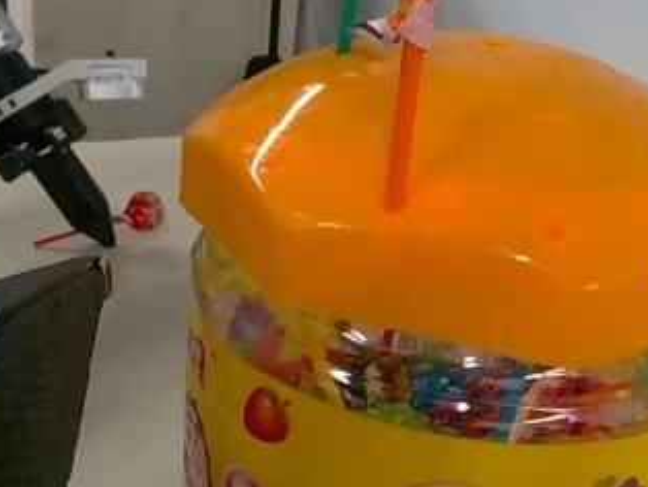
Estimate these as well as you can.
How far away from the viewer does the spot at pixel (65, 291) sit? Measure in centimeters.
9.1 cm
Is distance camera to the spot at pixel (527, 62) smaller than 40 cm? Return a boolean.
True
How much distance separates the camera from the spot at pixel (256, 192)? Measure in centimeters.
16.4 cm
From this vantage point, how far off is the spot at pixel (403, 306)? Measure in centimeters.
15.5 cm
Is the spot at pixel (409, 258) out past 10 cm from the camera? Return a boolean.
True
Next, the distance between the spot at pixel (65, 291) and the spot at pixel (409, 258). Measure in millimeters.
75 mm
